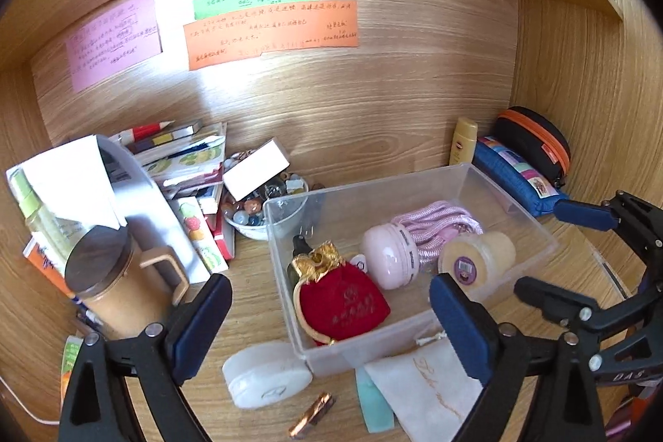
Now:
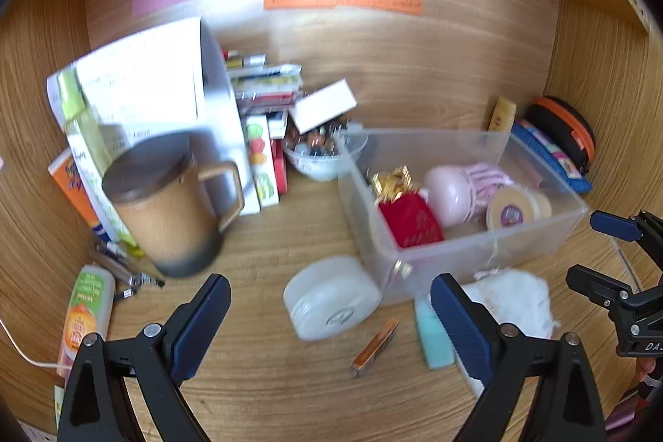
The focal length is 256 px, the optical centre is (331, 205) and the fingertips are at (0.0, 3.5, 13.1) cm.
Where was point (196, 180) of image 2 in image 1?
[139, 268]
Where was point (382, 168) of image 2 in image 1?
[326, 224]
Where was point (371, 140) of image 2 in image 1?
[312, 197]
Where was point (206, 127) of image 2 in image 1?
[141, 213]
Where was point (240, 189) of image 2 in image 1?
[181, 271]
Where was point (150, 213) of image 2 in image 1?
[106, 303]
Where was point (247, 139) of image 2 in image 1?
[182, 219]
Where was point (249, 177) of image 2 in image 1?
[193, 252]
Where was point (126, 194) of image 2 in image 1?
[83, 291]
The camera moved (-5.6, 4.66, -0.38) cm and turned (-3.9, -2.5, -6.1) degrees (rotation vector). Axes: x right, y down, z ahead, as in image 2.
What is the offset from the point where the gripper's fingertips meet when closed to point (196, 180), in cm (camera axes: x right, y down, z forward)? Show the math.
Match in image 1: (139, 268)
Lens distortion: too large to triangulate
Depth ≈ 18.8 cm
Right of the camera ≈ -11.0 cm
Down from the camera ≈ -2.0 cm
From the fingertips = (right, down, depth) - fingertips = (-11.0, -2.0, 18.8) - (0.0, 3.5, 13.1) = (-11.0, -5.5, 5.7) cm
Between the fingers? no
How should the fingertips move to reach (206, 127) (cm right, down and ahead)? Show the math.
Match in image 1: (141, 213)
Lens distortion: too large to triangulate
Depth ≈ 20.3 cm
Right of the camera ≈ -11.2 cm
Down from the camera ≈ -7.0 cm
From the fingertips = (right, down, depth) - fingertips = (-11.2, -7.0, 20.3) - (0.0, 3.5, 13.1) = (-11.2, -10.5, 7.2) cm
Between the fingers? no
